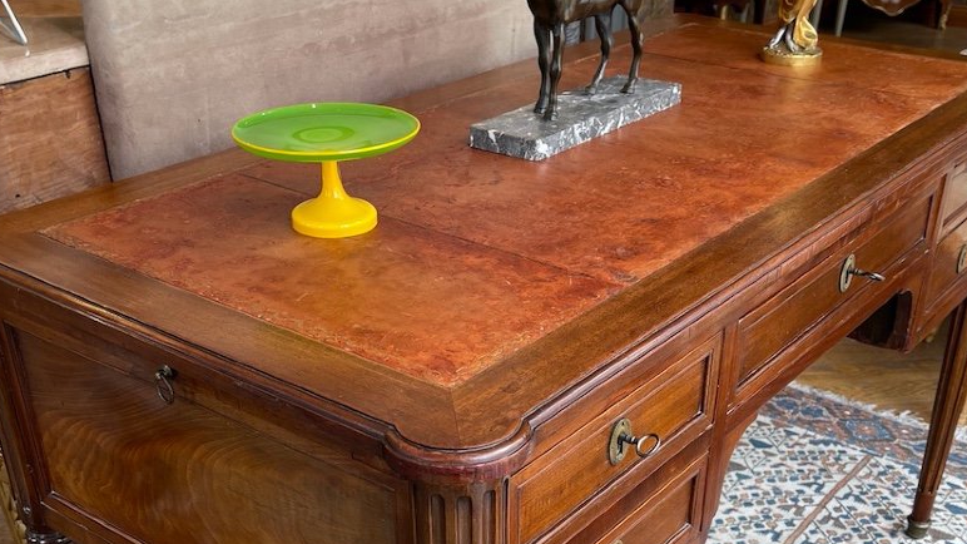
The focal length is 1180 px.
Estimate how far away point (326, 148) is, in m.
1.40
